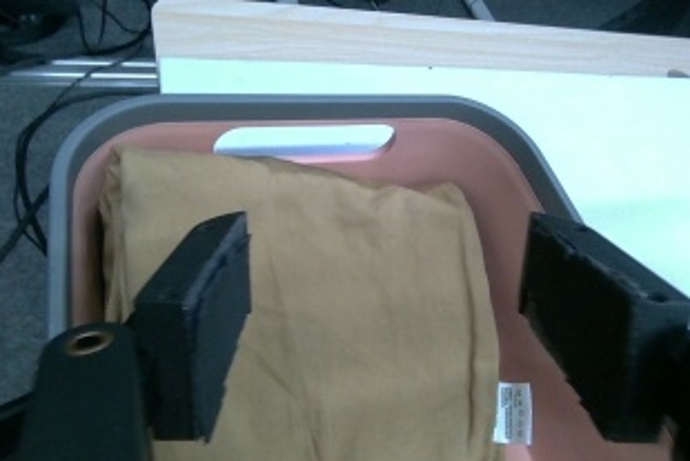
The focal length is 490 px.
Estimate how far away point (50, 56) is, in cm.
114.3
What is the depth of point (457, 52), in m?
0.446
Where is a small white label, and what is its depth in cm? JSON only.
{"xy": [513, 410], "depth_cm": 21.2}
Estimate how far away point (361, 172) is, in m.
0.245
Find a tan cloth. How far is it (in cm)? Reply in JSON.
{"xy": [359, 401], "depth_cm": 20.1}
